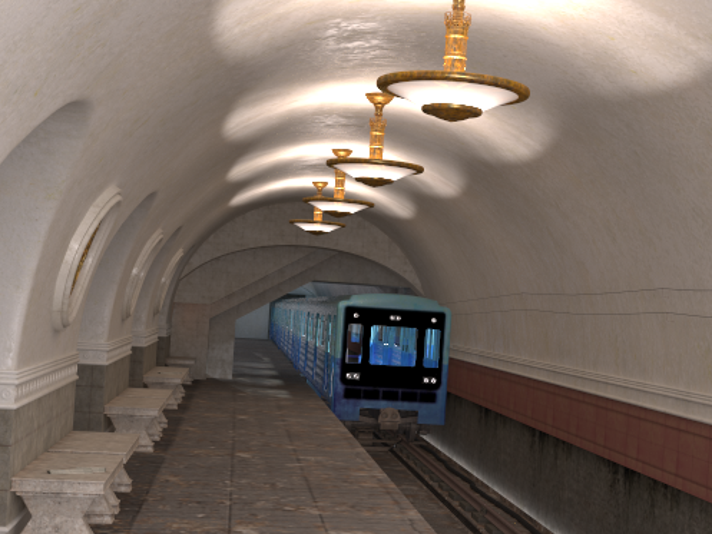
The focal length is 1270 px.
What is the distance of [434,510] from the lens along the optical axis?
18.9 m

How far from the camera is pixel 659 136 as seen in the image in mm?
9971

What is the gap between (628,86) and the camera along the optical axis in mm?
9566

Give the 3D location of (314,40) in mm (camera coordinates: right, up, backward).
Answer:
(-316, 1767, -10075)

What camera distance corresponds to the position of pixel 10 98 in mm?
5811

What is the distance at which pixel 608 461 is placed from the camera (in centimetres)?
1425

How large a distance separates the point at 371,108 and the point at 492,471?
28.0 ft

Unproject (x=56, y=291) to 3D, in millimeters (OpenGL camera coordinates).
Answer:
(-2243, -188, -9840)

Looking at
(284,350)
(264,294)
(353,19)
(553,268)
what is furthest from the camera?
(284,350)

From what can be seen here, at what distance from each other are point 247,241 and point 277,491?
1550 centimetres

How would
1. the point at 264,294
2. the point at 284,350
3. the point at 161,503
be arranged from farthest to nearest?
the point at 284,350 → the point at 264,294 → the point at 161,503

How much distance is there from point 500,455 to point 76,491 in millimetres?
12126

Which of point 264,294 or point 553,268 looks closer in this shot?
point 553,268

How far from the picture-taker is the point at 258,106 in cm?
1256

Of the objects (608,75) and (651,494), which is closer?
(608,75)

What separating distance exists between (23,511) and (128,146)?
9.04 feet

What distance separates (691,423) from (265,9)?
18.6ft

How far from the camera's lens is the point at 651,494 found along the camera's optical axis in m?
12.7

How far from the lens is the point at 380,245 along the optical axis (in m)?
27.6

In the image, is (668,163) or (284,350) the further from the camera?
(284,350)

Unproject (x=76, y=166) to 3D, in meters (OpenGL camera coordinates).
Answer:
(-1.77, 0.63, -8.33)

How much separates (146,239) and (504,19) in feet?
24.5

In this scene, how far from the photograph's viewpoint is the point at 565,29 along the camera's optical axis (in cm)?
909
